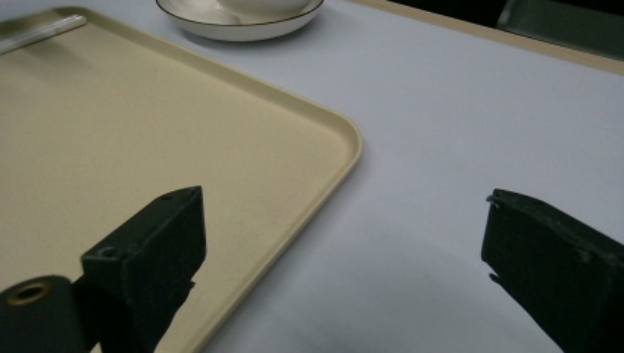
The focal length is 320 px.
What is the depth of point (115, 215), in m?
0.184
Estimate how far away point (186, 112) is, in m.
0.247
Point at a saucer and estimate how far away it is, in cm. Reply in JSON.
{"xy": [242, 31], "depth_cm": 30.1}
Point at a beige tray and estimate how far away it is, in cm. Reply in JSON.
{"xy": [136, 121], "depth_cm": 23.9}
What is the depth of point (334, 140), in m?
0.229
